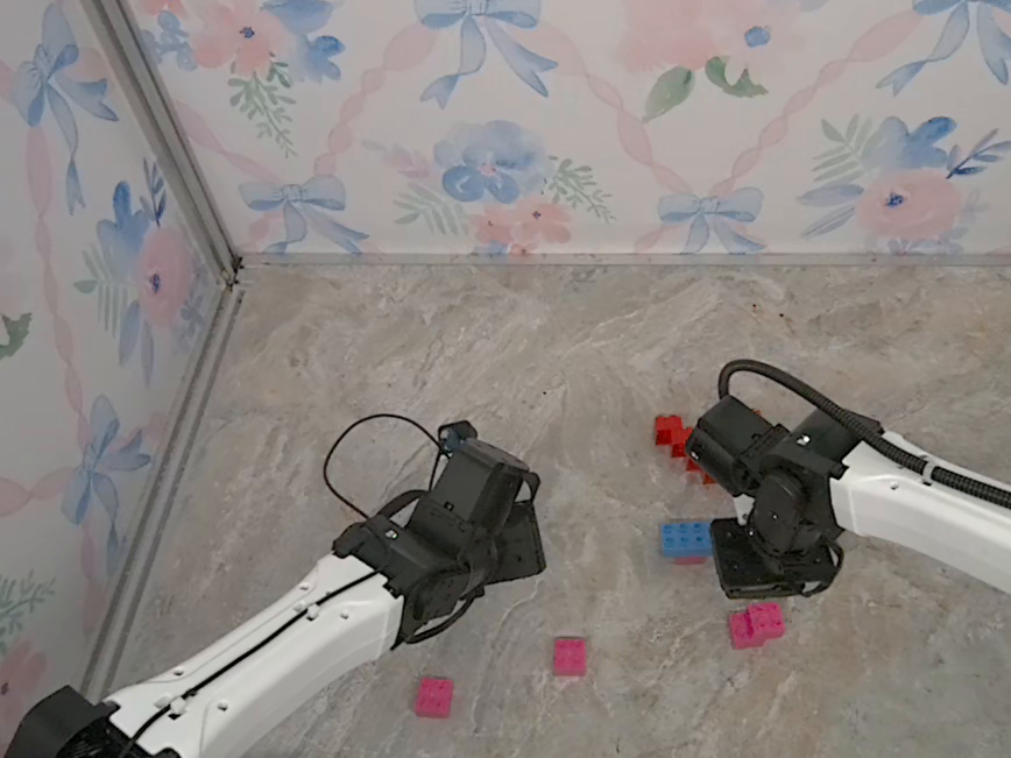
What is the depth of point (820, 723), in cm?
84.5
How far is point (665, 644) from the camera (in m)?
0.89
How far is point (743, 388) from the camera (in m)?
1.10
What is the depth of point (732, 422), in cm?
70.6
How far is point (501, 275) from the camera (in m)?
1.22
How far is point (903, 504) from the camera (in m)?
0.56
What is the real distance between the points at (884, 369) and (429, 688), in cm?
67.4
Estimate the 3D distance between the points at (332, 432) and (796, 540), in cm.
59.6
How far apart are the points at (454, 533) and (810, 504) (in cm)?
26.2
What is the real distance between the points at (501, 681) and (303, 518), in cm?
29.7
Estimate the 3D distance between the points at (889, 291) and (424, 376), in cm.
64.2
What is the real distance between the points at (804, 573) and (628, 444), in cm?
33.3
